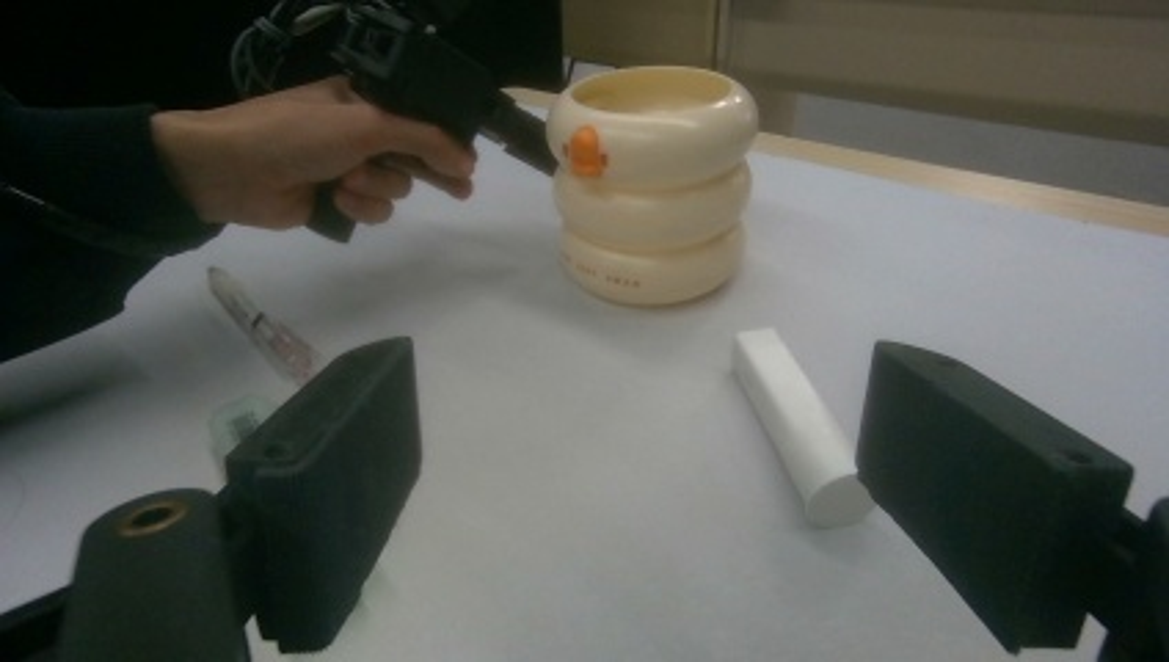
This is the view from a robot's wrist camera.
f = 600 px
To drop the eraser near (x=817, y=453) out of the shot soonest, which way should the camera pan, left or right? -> Left
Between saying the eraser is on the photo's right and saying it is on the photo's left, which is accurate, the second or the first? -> The first
